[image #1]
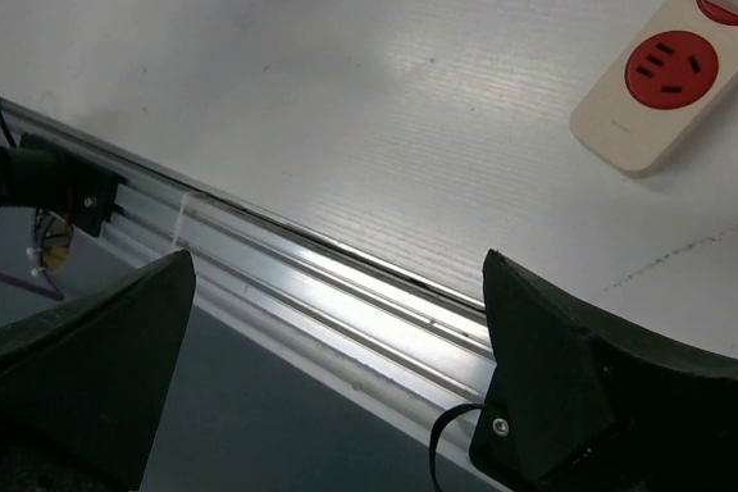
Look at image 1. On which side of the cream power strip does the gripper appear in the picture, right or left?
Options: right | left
left

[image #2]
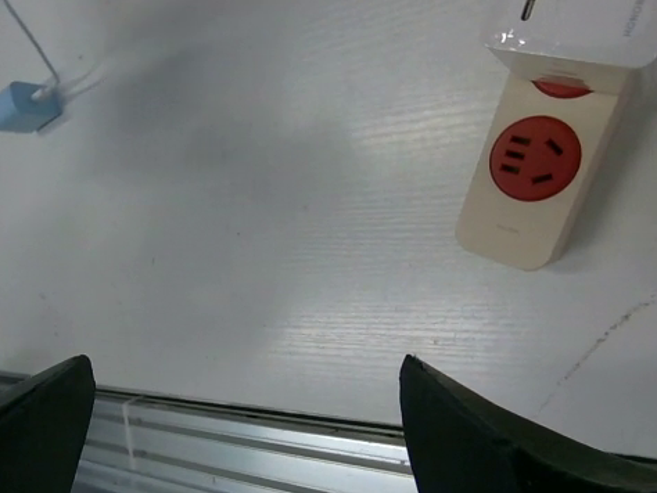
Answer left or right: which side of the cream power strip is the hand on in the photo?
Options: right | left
left

